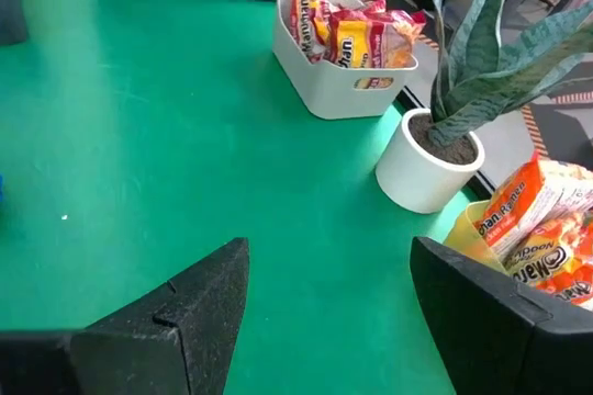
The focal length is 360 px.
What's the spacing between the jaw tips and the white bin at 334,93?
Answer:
About 35.0 centimetres.
